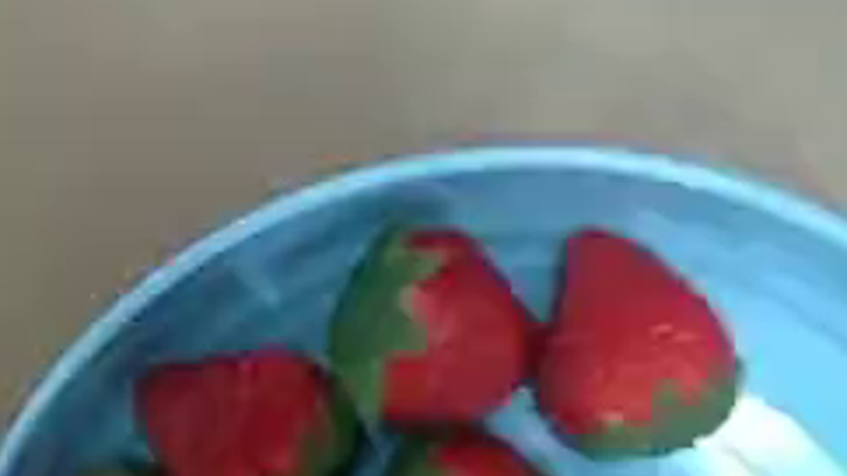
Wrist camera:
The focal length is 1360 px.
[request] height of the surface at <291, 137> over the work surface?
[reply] 0 mm
